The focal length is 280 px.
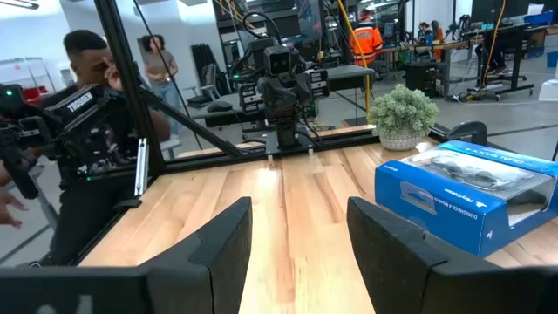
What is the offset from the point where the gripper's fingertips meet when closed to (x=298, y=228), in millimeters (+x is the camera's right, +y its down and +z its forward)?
(24, 90, 332)

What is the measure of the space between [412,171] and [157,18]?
558.5 centimetres

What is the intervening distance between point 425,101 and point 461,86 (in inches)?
186.13

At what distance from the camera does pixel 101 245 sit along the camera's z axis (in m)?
0.48

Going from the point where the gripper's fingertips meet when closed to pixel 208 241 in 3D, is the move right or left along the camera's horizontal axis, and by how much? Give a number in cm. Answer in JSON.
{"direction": "left", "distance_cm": 2.7}

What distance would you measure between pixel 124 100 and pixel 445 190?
32.70 inches

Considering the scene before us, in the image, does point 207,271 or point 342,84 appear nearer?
point 207,271

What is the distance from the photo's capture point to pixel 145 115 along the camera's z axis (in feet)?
2.34

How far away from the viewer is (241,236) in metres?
0.08

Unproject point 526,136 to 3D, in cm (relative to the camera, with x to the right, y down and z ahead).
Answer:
(241.9, -21.9, 270.7)

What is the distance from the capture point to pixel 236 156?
0.77m

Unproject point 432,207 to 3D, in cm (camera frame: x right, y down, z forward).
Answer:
(20.4, 6.3, 36.9)

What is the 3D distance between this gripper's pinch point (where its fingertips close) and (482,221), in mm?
299

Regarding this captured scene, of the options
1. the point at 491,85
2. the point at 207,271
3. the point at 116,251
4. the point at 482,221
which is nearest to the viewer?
the point at 207,271

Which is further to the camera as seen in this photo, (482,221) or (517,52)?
(517,52)

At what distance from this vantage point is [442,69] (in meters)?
4.42

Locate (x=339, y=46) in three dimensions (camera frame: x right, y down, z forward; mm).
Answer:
(322, -574, 1437)

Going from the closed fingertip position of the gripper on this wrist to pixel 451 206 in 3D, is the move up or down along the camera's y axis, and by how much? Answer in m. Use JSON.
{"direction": "down", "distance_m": 0.039}

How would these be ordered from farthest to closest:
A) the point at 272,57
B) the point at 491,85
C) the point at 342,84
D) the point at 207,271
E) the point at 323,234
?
the point at 491,85
the point at 342,84
the point at 272,57
the point at 323,234
the point at 207,271

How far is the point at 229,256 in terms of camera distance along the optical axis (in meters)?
0.07

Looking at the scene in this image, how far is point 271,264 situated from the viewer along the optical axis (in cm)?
37.4

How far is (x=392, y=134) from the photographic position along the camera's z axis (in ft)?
2.08

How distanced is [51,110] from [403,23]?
5.47 metres

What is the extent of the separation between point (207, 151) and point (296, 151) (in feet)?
0.94

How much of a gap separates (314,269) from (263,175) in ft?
1.08

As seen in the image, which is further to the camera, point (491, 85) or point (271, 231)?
point (491, 85)

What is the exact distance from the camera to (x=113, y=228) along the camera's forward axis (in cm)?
53.3
